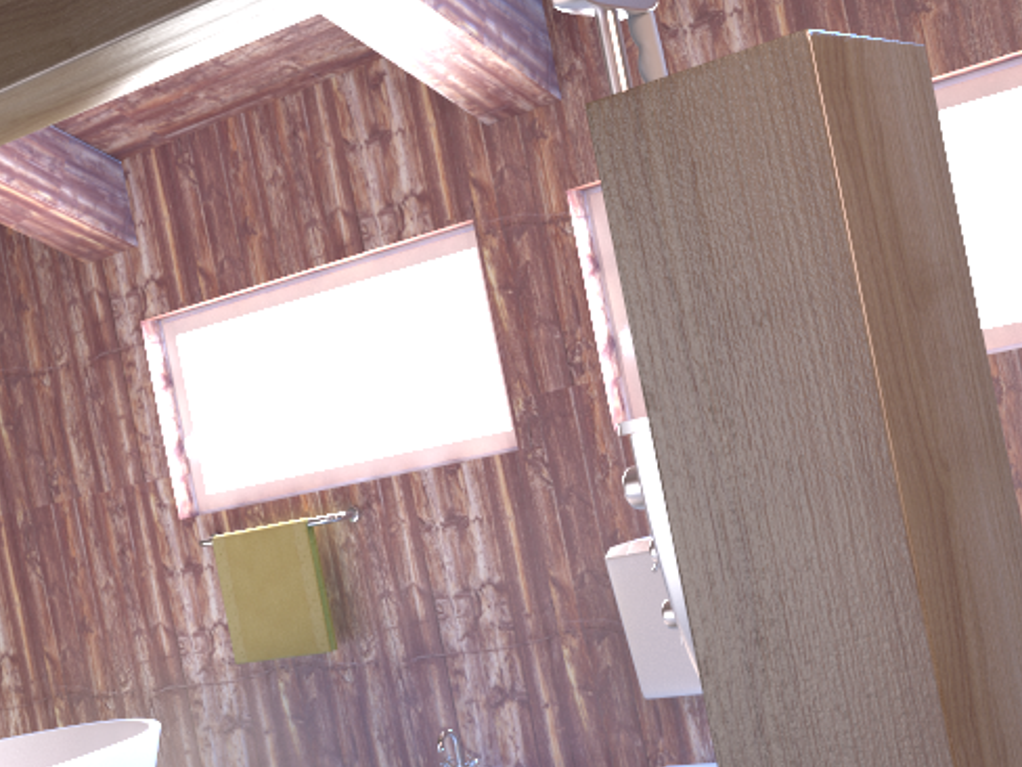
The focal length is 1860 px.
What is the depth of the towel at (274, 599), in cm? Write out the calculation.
Edge pixels: (260, 526), (286, 657)
Real size ~ 36.2 cm
Size in pixels = sqrt((286 - 260)**2 + (657 - 526)**2) = 134 px
Depth = focal length * real size / size in pixels = 1860 * 36.2 / 134 = 502.5 cm
